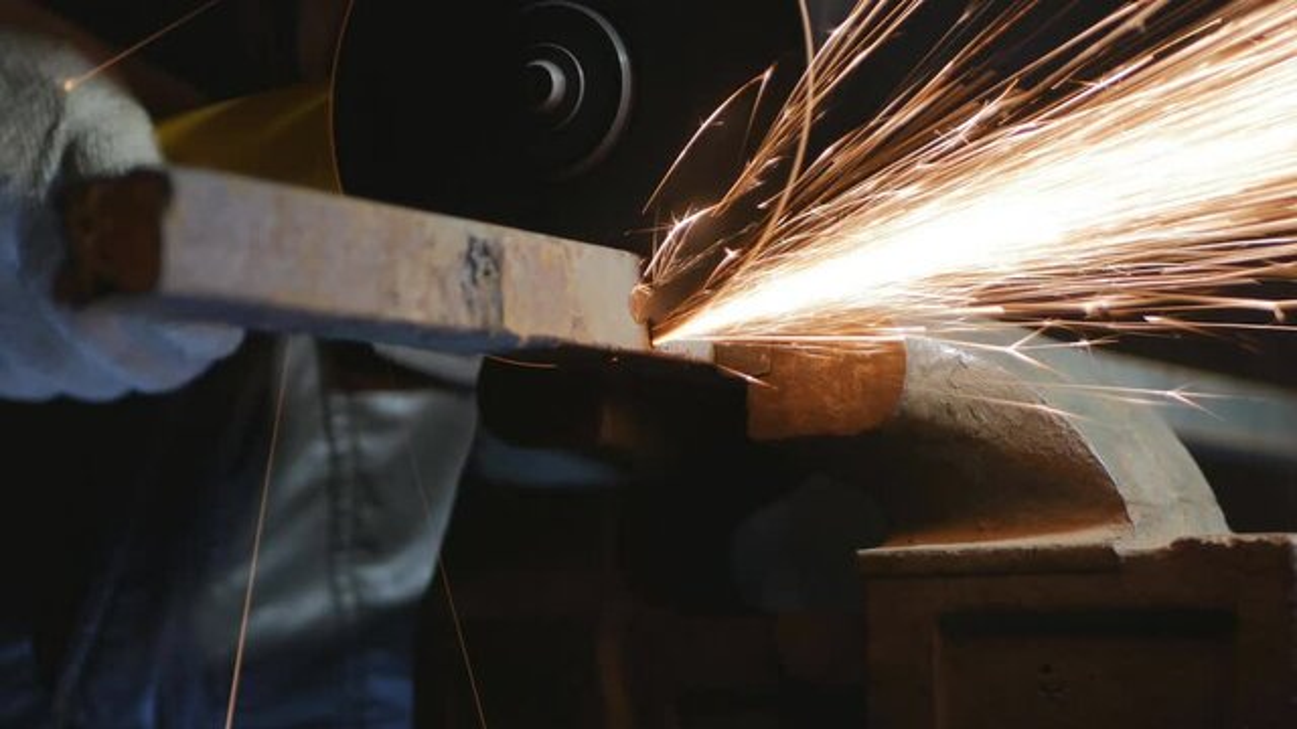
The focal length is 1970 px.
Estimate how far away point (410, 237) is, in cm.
94.9
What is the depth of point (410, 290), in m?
0.95
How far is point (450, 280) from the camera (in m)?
0.98
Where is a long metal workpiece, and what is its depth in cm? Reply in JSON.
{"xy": [339, 266], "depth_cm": 91.4}
